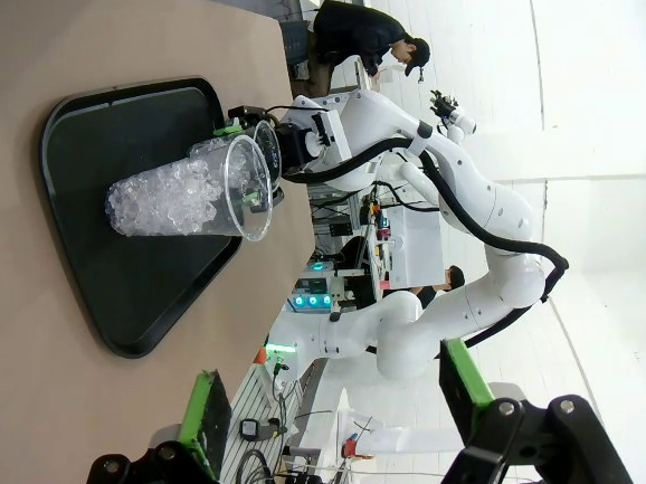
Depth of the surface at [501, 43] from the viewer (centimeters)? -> 347.8
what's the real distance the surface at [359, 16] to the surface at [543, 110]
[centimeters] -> 257.0
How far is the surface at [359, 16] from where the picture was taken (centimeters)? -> 212.3
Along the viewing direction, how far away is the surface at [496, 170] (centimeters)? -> 406.6
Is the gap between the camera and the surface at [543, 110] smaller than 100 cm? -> No.
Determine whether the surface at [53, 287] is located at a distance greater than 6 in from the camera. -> Yes.
